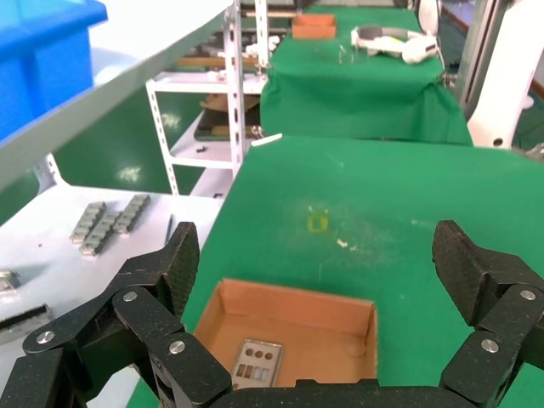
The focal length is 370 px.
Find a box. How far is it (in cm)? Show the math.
Location: (314, 25)
Endpoints: (292, 26), (336, 26)
Apparent size = 336 - 292 = 44 px
True size ≈ 16.6 cm
Distance from the camera = focal length × true size / apparent size = 370 × 16.6 / 44 = 139.6 cm
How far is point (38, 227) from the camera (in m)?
0.75
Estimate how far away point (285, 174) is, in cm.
67.9
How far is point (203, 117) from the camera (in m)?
1.84
